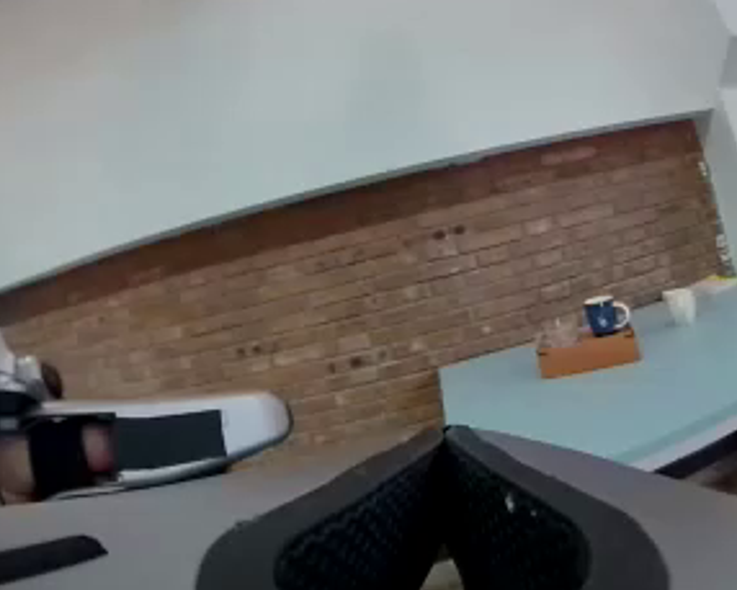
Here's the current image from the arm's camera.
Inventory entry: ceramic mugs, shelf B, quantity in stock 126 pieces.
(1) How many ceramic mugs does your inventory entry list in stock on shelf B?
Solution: 126 pieces
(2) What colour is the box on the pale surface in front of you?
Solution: Orange-brown
(3) Which is further off, pixel (374, 351) or the tray at (583, 354)?
Solution: Pixel (374, 351)
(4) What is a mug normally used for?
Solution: Drinking hot drinks
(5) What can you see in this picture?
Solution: A tilted view past dark gripper fingers shows a brick wall, a pale blue-green surface with a box and cups on it, and a white and black device on the left.
(6) Pixel (516, 215) is less than 0.64 m from camera, true? Answer yes or no.
Solution: No
(7) Tell me the distance from the camera to pixel (349, 199).
Solution: 1.34 m
(8) Please report the distance between the lens and pixel (673, 266).
Solution: 1.18 m
